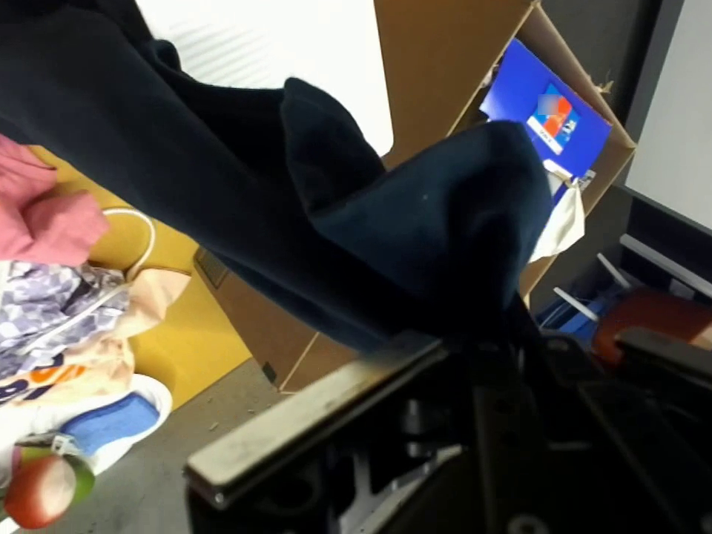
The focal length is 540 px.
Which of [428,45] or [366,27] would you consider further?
[428,45]

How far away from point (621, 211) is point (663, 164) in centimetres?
58.4

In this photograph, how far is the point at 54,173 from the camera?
590 mm

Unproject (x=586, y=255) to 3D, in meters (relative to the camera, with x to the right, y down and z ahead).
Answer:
(1.314, -0.066, 3.009)

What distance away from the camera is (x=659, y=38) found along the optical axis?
212.6 cm

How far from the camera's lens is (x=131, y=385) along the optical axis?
30.39 inches

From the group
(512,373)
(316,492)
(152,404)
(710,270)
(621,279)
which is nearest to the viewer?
(316,492)

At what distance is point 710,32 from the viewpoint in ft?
6.38

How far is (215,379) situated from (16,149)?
0.47 meters

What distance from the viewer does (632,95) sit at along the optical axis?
2399mm

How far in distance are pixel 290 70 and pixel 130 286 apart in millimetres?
361

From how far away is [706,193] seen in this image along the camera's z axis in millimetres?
2224

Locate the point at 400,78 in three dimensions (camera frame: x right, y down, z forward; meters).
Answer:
(0.046, -0.195, 0.560)

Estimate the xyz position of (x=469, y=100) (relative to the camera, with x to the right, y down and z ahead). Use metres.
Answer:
(0.107, -0.156, 0.503)

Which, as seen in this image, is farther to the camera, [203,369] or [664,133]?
[664,133]

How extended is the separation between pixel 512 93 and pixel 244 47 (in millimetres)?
305

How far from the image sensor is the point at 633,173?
2.53 m

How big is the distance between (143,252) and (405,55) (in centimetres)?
40.1

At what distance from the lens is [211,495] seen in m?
0.08

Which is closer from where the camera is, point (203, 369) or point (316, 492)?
point (316, 492)

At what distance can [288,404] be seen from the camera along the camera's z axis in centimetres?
10.4

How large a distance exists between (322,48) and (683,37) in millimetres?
2231

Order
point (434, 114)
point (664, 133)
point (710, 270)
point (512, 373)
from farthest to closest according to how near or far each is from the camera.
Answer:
point (710, 270)
point (664, 133)
point (434, 114)
point (512, 373)
